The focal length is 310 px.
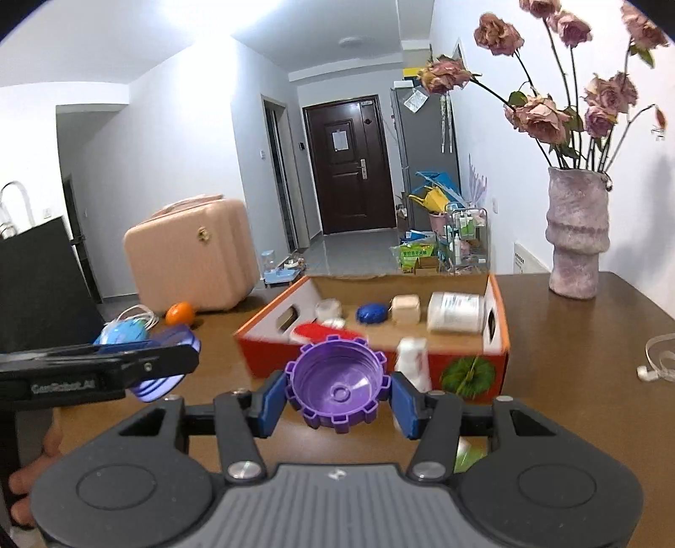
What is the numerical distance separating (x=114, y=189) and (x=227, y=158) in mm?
1686

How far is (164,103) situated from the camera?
237.7 centimetres

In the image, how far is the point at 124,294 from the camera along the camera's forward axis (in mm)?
3490

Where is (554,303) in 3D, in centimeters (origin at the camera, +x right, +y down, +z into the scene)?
(39.1, 0.0, 47.5)

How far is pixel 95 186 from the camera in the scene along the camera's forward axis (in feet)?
9.525

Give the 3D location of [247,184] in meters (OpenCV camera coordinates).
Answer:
(-0.880, -1.138, 2.749)

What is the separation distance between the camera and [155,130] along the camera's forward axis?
2513mm

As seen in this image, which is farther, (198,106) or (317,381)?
(198,106)

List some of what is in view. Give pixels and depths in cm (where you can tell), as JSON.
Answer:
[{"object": "black bag", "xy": [38, 274]}, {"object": "purple toothed cap", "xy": [336, 386], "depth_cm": 14.5}, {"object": "box", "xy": [262, 358], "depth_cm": 39.3}, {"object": "blue cap", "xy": [371, 313], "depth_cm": 51.2}, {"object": "white spray bottle", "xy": [414, 365], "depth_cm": 26.9}, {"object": "green bottle", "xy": [471, 453], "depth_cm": 22.3}]

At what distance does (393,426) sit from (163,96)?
359.6cm

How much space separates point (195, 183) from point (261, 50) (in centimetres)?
188.5

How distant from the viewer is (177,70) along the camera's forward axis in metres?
2.206

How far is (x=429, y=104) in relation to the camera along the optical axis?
2456 millimetres

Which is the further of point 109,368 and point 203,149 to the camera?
point 203,149

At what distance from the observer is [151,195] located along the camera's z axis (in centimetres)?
283.6

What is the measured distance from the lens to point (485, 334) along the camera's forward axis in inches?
16.12

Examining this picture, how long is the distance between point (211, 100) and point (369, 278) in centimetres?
288.2

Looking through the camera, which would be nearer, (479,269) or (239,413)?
(239,413)
